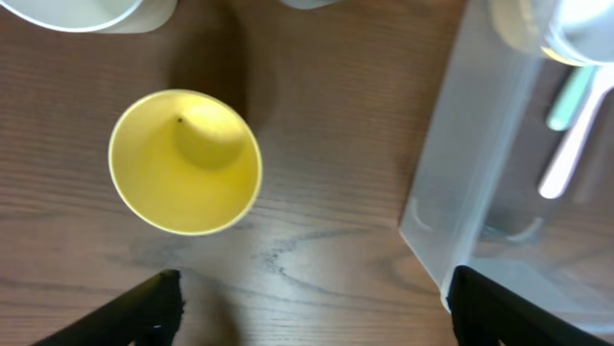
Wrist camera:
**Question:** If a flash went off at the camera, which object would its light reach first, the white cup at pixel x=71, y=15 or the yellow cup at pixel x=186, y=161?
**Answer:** the white cup

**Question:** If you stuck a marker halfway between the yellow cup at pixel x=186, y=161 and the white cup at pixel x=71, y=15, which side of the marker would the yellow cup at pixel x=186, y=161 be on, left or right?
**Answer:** right

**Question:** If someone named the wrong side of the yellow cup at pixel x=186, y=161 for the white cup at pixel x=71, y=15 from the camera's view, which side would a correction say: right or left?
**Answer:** left

